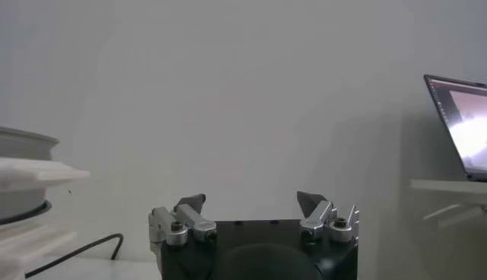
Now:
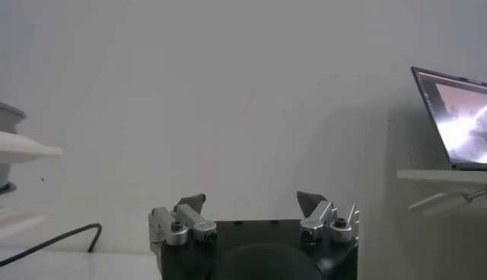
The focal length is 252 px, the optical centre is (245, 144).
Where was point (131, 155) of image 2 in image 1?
[149, 167]
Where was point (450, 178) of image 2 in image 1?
[464, 189]
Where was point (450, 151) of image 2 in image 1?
[466, 161]
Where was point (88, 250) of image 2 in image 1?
[111, 258]
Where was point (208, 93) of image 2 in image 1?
[221, 106]
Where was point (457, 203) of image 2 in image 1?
[474, 214]
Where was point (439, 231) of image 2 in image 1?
[458, 240]
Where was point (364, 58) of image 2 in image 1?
[375, 66]
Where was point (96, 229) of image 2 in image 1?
[118, 239]
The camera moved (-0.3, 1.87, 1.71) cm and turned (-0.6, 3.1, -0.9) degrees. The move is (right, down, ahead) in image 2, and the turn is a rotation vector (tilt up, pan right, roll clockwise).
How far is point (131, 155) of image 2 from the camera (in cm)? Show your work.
Same point in image 1: (149, 167)
Lens distortion: small
Corrected for the turn = (149, 167) rotated by (0.6, -3.1, 0.9) degrees = (133, 163)
Disparity in y = 163 − 155 = 8 px, too small to triangulate
Depth ≈ 51.5 cm
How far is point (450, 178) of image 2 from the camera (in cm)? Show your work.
Same point in image 1: (464, 189)
Lens distortion: small
Corrected for the turn = (464, 189) rotated by (0.6, -3.1, 0.9) degrees = (440, 188)
Disparity in x = 440 − 450 = -10 px
Pixels from centre = 440 − 245 = 195 px
Depth = (focal length × move right − pixels from centre × move ahead) ÷ disparity = (252 × (-0.3) − 195 × 1.71) ÷ (-10) = (-75.6 − 333.45) ÷ (-10) = -409.05 ÷ (-10) = 40.9 cm
